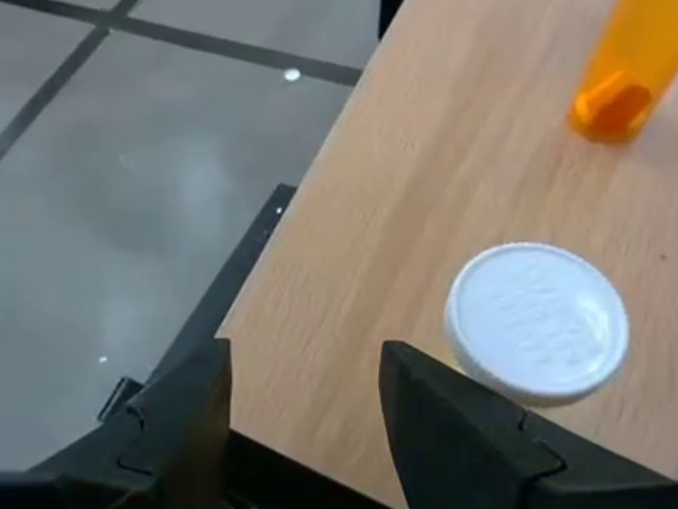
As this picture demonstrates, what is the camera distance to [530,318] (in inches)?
3.73

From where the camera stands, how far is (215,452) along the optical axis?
0.082 metres

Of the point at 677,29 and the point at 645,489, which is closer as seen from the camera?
the point at 645,489

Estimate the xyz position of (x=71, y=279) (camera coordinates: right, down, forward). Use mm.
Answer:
(-677, 63, 1313)

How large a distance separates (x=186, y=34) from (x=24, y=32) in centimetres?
60.9

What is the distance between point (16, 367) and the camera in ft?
3.929

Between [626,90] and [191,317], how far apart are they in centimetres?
112.6

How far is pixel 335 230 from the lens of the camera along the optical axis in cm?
17.1

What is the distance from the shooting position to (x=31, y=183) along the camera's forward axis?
147.1cm

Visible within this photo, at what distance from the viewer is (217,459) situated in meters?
0.084

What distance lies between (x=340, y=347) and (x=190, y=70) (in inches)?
66.94

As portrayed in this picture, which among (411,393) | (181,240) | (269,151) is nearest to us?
(411,393)

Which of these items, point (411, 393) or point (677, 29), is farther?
point (677, 29)

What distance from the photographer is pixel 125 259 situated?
134.1cm

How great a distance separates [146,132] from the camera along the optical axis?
1.551 metres

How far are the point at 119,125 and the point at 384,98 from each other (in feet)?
5.126

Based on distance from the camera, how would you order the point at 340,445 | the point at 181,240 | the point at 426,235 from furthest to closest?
the point at 181,240, the point at 426,235, the point at 340,445

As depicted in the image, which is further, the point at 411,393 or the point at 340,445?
the point at 340,445

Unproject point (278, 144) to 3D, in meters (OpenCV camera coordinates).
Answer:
(-0.171, -0.303, 1.513)

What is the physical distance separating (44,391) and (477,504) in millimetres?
1326

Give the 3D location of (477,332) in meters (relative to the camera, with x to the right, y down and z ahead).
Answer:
(0.022, 0.013, 0.093)

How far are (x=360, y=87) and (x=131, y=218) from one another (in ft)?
4.348

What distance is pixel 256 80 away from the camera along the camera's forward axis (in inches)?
64.59
